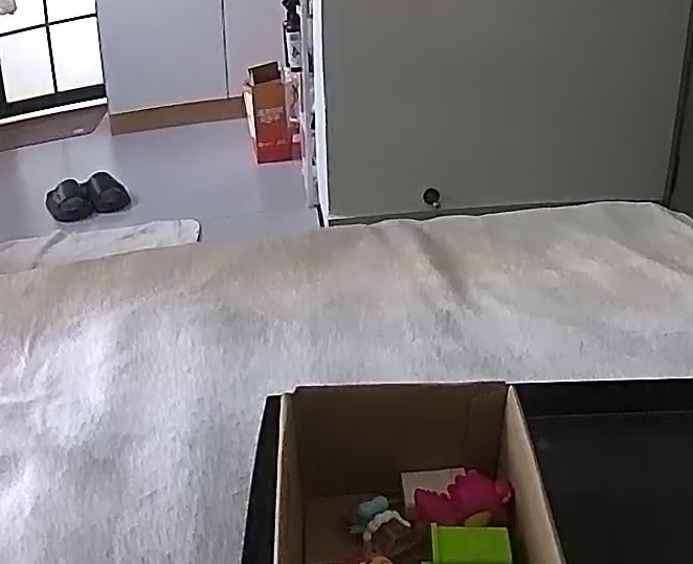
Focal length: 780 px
* **the point at (x=400, y=155) distance to camera (feet):** 6
